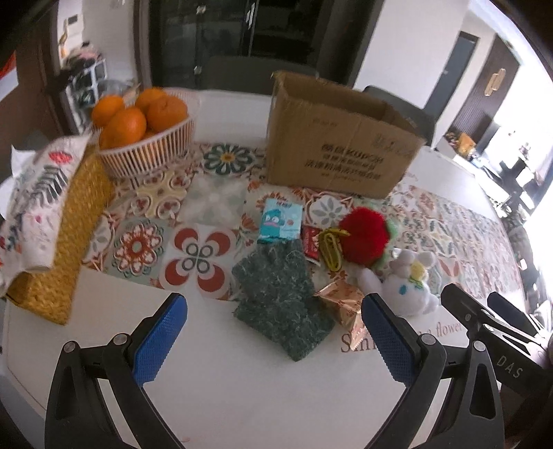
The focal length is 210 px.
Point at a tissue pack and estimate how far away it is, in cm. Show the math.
Position in the image: (282, 221)
Opposite edges: (261, 219), (301, 225)
Size in pixels = √((301 − 261)² + (225 − 219)²) = 40 px
Real size ≈ 5.1 cm
Distance from the camera = focal length × real size ÷ size in pixels = 210 × 5.1 ÷ 40 = 26.8 cm
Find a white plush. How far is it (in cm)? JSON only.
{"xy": [411, 287], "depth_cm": 22.3}
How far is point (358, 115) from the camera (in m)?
0.23
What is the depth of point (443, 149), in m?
1.89
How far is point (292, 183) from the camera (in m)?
0.34
